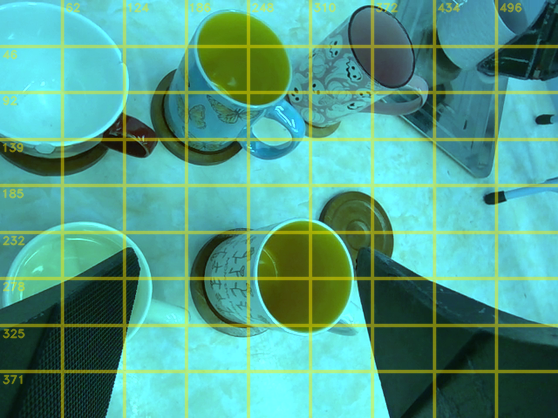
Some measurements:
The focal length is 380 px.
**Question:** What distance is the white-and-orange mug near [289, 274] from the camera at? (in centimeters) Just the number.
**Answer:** 36.8

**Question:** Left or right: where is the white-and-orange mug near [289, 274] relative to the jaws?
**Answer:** right

